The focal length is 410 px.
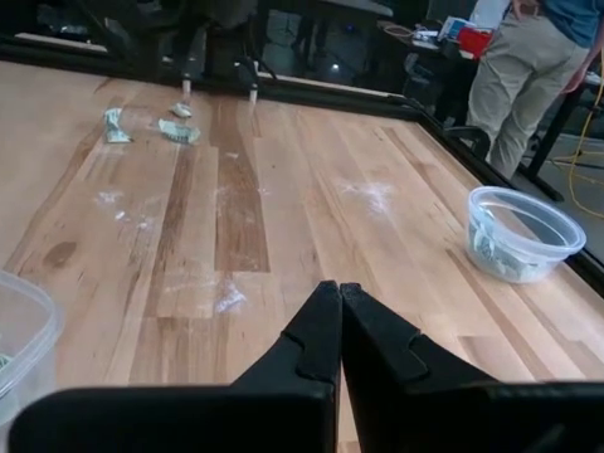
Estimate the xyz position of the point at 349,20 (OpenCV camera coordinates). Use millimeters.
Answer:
(141, -612, 1211)

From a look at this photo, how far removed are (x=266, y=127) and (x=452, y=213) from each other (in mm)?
283

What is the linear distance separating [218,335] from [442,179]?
40.7 cm

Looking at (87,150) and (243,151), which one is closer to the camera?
(87,150)

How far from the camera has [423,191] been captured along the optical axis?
510 mm

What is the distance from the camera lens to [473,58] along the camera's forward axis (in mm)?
2269

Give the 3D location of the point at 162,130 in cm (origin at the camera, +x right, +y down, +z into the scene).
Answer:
(-17.3, -12.0, 50.9)

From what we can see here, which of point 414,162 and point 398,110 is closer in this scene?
point 414,162

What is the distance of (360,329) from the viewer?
0.08 metres

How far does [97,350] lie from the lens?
0.24 meters

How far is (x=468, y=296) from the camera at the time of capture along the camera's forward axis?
348 millimetres

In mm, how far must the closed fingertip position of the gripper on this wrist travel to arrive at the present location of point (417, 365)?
47

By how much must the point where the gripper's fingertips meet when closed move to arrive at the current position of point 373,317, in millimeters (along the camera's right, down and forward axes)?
(3, -1, -27)

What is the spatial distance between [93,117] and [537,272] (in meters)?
0.52

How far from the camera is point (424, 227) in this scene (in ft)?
1.43

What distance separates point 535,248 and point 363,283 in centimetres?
15.0

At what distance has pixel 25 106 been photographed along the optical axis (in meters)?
0.49

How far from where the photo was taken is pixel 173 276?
0.30 metres

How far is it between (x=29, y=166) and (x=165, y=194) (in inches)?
5.12

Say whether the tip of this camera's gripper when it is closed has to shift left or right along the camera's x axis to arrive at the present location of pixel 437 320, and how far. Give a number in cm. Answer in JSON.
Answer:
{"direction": "right", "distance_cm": 9.4}

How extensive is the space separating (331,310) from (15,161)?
1.366ft

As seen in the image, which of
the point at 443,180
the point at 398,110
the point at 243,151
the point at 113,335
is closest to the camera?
the point at 113,335

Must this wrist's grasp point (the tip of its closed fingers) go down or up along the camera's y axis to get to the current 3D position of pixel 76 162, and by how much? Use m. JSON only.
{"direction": "up", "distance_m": 0.082}

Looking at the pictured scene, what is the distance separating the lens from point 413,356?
2.58 inches

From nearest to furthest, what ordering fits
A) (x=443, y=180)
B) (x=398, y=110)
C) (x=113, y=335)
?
(x=113, y=335)
(x=443, y=180)
(x=398, y=110)

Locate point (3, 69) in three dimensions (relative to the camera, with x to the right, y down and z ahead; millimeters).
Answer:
(-422, -221, 575)

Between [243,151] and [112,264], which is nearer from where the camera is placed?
[112,264]
